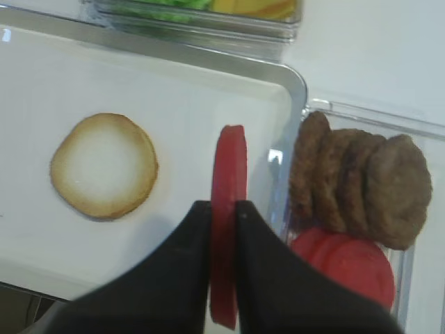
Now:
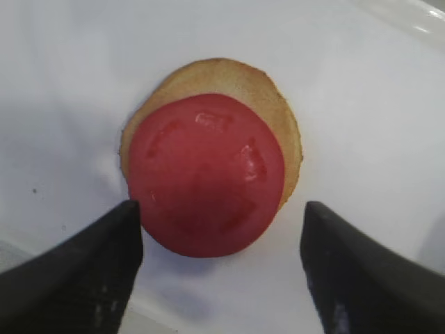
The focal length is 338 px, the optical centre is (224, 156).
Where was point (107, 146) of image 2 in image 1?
[47, 177]
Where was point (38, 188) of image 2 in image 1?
[6, 212]
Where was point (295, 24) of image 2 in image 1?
[143, 91]
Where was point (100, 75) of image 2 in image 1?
[40, 138]
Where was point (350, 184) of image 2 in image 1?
[194, 167]
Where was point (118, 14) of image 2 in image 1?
[48, 106]
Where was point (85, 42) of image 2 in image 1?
[31, 123]
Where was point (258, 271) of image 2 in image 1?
[151, 234]
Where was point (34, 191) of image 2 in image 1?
[4, 215]
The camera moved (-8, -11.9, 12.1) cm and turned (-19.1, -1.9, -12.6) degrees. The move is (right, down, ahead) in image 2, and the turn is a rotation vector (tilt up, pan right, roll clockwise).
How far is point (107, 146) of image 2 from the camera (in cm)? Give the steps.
Match in image 1: (47, 177)
Lens distortion: small
With the camera's turn undone = (47, 177) rotated by (19.1, 1.9, 12.6) degrees = (64, 23)
Shift in y = 23 − 146 = -123 px
Pixels from centre = 23 − 156 = -133 px
Depth = (focal length × move down − pixels from centre × move ahead) / shift = (338 × (-11.9) − (-133) × 12.1) / (-123) = (-4022.2 − (-1609.3)) / (-123) = -2412.9 / (-123) = 19.6 cm
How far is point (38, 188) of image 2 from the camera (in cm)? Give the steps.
Match in image 1: (6, 212)
Lens distortion: small
With the camera's turn undone = (6, 212) rotated by (19.1, 1.9, 12.6) degrees = (22, 51)
Shift in y = 51 − 188 = -137 px
Pixels from centre = 51 − 156 = -105 px
Depth = (focal length × move down − pixels from centre × move ahead) / shift = (338 × (-11.9) − (-105) × 12.1) / (-137) = (-4022.2 − (-1270.5)) / (-137) = -2751.7 / (-137) = 20.1 cm
